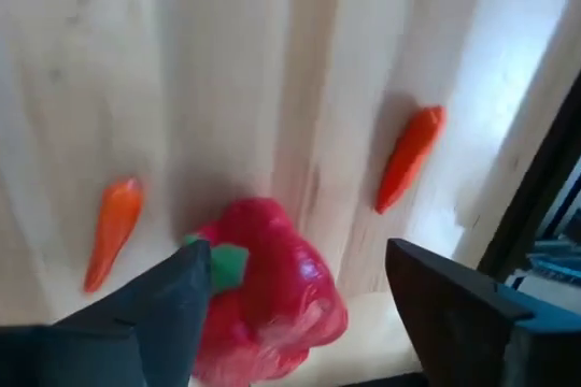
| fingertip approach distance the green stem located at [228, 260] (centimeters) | 1.2 |
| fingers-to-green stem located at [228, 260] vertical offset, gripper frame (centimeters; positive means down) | +1.0 |
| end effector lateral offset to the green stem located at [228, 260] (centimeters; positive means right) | -2.6 |
